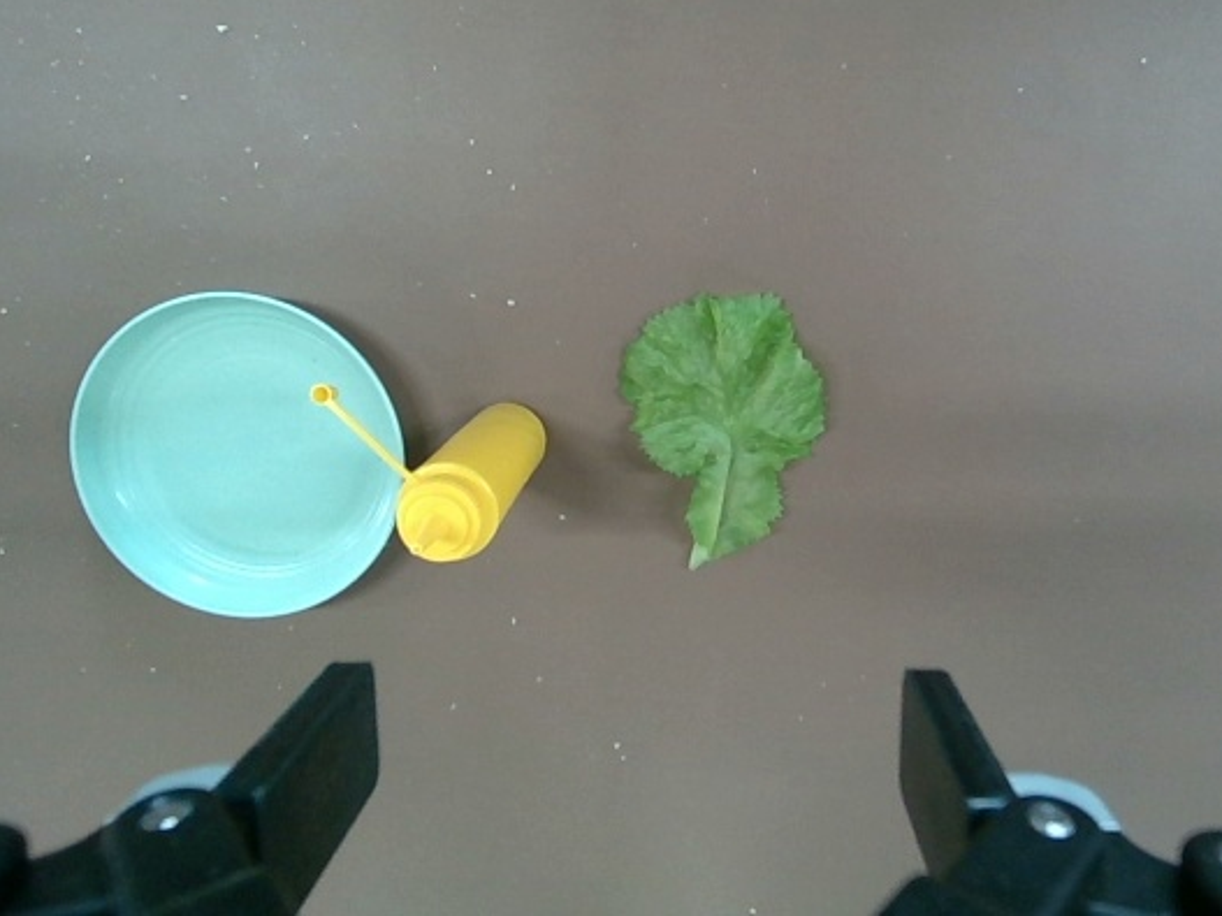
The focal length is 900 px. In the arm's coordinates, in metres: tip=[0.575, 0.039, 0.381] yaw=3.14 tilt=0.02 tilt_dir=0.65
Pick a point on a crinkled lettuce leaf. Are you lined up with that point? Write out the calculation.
Crinkled lettuce leaf: pixel (722, 404)
Where the gripper would land: (689, 385)
Gap right in the picture ≈ 0.019 m
Gap up in the picture ≈ -0.012 m
Picture right, in the arm's axes = (cos(yaw), sin(yaw)) = (cos(3.14), sin(3.14)) = (-1.000, 0.002)
Picture up, in the arm's axes = (-sin(yaw), cos(yaw)) = (-0.002, -1.000)
Move = gap right × picture right + gap up × picture up = 0.019 × (-1.000, 0.002) + (-0.012) × (-0.002, -1.000) = (-0.019, 0.012) m
Target = tip + move = (0.575, 0.039) + (-0.019, 0.012) = (0.556, 0.051) m
Distance to move = √((-0.019)² + 0.012²) = 0.022 m
Lined up (within 0.02 m)? 0.022 ≥ 0.02, so no
